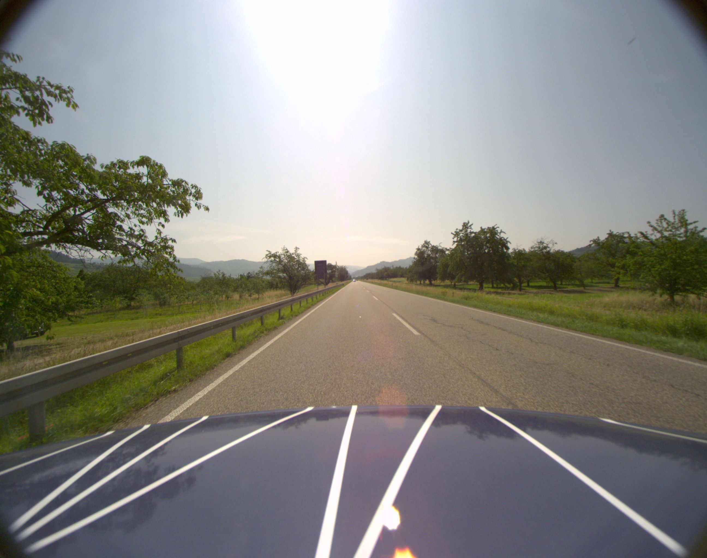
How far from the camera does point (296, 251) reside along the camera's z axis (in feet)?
106

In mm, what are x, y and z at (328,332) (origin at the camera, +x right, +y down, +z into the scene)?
(-847, 1636, 7990)

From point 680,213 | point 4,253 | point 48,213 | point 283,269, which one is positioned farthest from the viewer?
point 283,269

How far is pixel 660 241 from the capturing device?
58.7 ft

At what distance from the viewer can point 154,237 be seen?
770cm

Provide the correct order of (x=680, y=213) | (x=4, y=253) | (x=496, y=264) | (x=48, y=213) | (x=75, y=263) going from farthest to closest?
(x=496, y=264) > (x=680, y=213) > (x=75, y=263) > (x=48, y=213) > (x=4, y=253)

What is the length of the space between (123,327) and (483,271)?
43.9m

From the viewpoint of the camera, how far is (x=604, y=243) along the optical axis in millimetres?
48834

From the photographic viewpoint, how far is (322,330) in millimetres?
8360

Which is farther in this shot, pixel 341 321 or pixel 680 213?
pixel 680 213

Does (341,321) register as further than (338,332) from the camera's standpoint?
Yes

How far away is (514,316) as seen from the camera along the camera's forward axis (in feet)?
31.5

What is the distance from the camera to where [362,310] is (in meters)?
13.2

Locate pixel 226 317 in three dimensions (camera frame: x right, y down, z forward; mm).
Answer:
(-5116, 1442, 9900)

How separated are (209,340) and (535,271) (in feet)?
158

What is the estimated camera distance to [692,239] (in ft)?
55.8

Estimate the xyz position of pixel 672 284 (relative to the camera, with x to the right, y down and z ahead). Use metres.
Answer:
(22.71, 0.21, 17.74)

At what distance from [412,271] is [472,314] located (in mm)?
69197

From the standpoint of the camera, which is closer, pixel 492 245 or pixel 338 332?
pixel 338 332

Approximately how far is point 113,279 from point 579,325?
74.1 metres

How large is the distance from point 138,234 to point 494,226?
148 feet

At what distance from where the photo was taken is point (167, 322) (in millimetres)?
24666

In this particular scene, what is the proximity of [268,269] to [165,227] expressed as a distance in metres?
23.4
